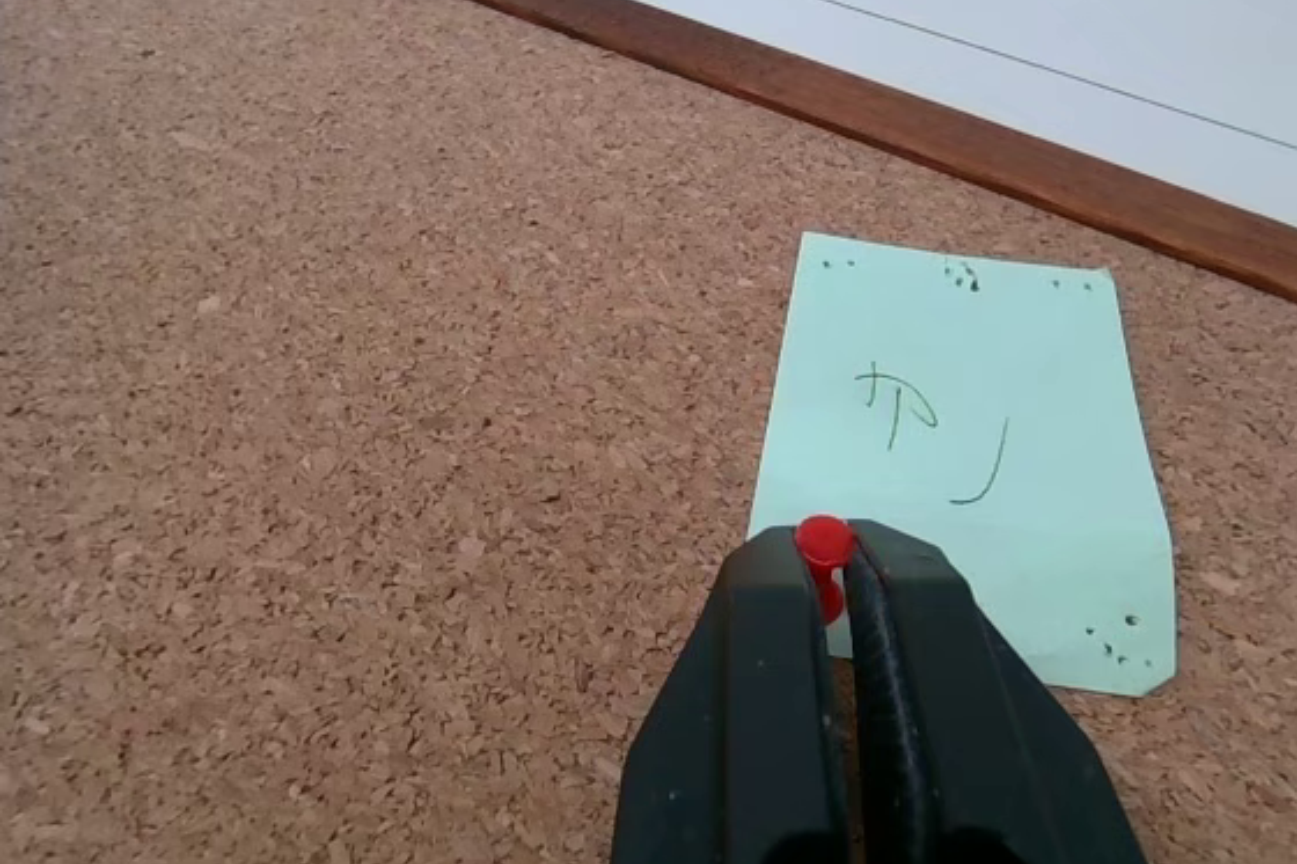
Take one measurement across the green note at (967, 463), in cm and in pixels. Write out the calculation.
Physical size ≈ 5.2 cm
Endpoints: (766, 438), (1156, 488)
Size in the image = √((1156 − 766)² + (488 − 438)²) = 393 px
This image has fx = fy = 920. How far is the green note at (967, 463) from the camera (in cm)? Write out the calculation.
Depth = focal length × physical size ÷ size in the image = 920 × 5.2 ÷ 393 = 12.2 cm
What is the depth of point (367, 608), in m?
0.103
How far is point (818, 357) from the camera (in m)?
0.132
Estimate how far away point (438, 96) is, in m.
0.170
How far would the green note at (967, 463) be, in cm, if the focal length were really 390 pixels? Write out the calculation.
Depth = focal length × physical size ÷ size in the image = 390 × 5.2 ÷ 393 = 5.2 cm
